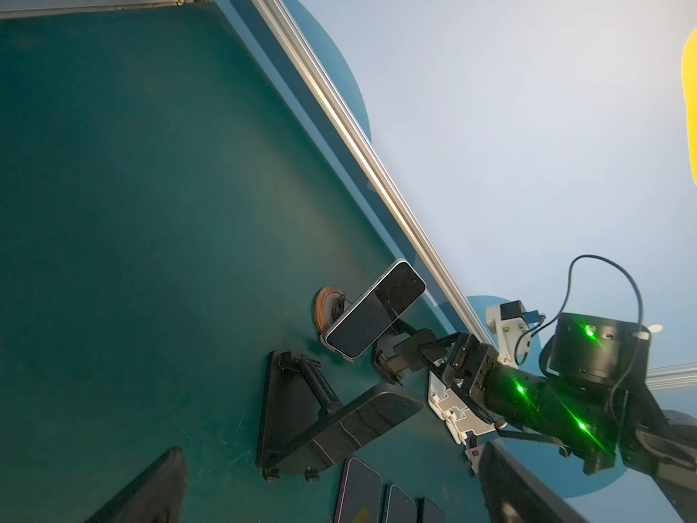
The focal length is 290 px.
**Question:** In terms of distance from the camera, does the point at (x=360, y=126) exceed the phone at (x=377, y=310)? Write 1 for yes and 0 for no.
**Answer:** 1

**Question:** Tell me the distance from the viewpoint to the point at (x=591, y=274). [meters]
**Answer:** ~0.621 meters

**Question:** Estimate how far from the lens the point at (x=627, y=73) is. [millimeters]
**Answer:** ~434 millimeters

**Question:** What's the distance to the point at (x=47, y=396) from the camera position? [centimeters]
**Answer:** ~17.4 centimeters

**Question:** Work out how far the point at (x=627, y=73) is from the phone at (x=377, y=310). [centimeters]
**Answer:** ~46.1 centimeters

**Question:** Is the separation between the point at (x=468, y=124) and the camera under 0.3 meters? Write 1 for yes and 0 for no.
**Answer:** 0

